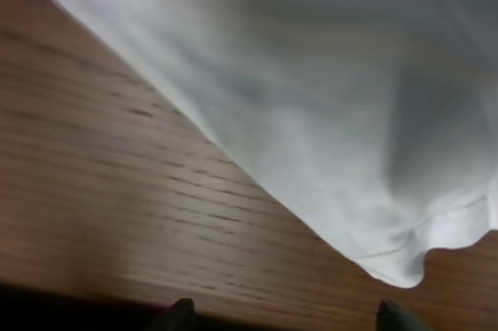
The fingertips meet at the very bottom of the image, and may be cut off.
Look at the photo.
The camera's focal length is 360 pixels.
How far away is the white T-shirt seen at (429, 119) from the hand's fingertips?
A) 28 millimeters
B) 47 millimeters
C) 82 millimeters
C
